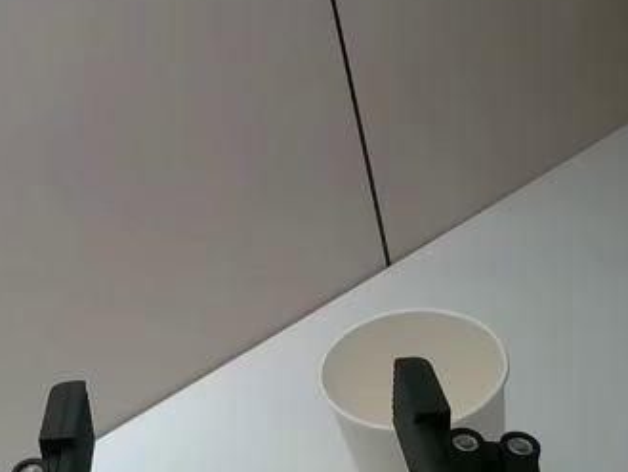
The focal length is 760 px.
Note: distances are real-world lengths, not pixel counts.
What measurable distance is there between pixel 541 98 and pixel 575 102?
0.163 feet

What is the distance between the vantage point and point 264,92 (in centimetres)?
52.4

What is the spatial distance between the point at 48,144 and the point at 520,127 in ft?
1.40

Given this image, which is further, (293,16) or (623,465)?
(293,16)

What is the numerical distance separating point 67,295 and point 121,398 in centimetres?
9.0

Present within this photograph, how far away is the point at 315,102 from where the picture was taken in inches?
21.73

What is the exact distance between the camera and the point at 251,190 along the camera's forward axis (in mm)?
540

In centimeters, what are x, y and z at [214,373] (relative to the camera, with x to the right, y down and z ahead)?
(-7.4, 9.9, 56.1)

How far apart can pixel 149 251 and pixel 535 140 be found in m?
0.38

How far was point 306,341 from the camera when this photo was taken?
0.57 metres

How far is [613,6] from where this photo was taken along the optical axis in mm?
716

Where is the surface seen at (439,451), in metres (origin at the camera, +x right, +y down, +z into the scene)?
(0.026, 0.045, 0.170)

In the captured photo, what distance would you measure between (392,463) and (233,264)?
238 millimetres

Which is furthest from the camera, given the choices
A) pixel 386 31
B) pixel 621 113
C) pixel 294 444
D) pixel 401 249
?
pixel 621 113

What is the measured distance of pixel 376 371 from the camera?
1.341 feet

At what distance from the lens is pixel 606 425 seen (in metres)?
0.47

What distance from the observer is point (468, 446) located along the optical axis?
170 millimetres

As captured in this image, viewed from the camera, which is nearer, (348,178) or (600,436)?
(600,436)

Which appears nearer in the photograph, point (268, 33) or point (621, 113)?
point (268, 33)

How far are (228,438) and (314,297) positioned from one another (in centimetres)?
14.3

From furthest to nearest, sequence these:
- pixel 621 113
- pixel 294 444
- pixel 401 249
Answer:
pixel 621 113 > pixel 401 249 > pixel 294 444

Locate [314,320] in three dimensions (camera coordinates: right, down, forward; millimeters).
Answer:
(-2, 63, 595)

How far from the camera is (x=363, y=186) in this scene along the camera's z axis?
602 mm
